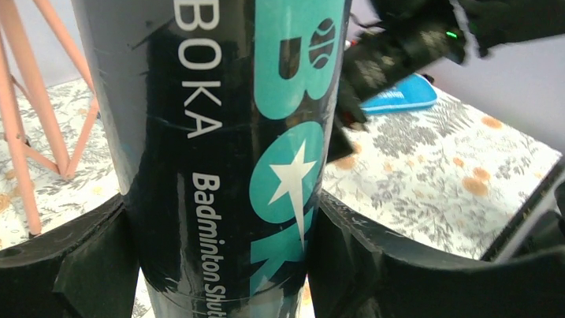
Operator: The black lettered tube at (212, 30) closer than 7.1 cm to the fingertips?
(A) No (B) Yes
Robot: (A) No
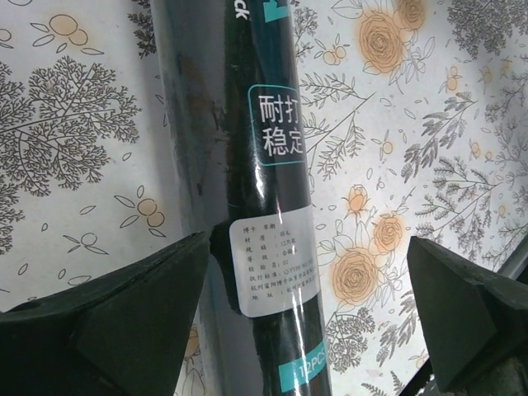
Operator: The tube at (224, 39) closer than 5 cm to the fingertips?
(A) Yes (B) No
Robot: (B) No
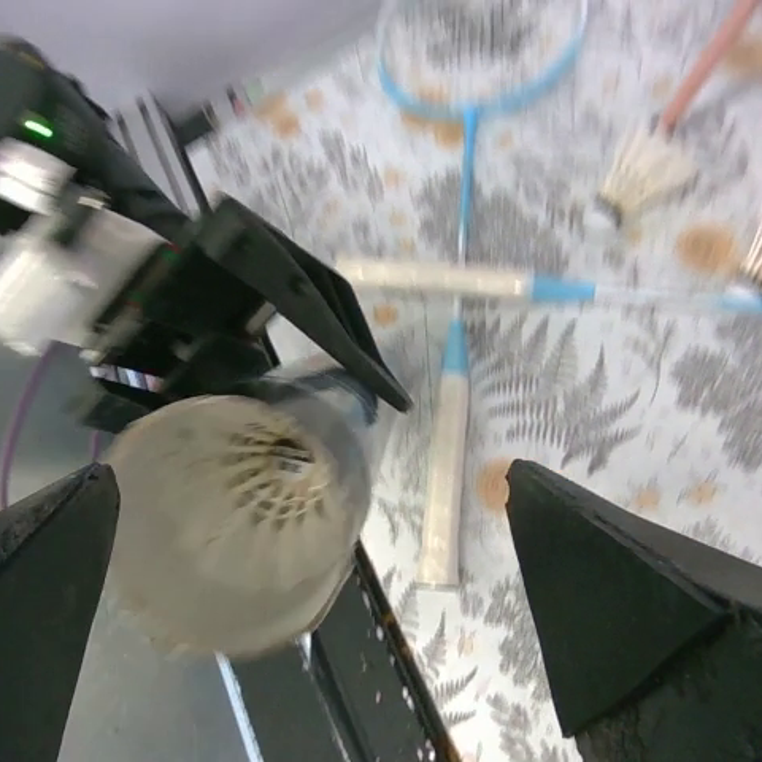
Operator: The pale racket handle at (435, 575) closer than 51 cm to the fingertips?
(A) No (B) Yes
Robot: (B) Yes
